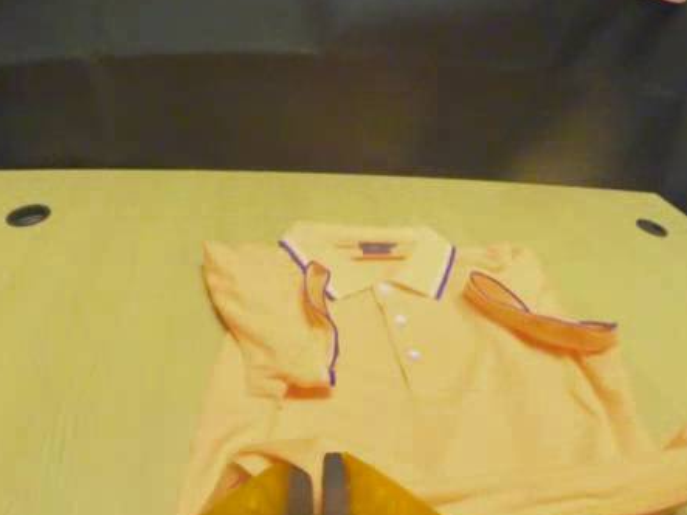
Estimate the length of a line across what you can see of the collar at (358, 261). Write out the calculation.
Real span ~ 16.4 cm
Endpoints: (293, 259), (451, 264)
Span in pixels = sqrt((451 - 293)**2 + (264 - 259)**2) = 158 px
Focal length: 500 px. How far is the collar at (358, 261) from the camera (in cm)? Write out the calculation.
Depth = focal length * real span / span in pixels = 500 * 16.4 / 158 = 51.9 cm
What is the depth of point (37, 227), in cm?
52.9
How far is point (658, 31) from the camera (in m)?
0.642
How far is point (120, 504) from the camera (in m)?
0.242
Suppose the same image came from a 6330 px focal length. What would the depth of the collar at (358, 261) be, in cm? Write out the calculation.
Depth = focal length * real span / span in pixels = 6330 * 16.4 / 158 = 657.0 cm
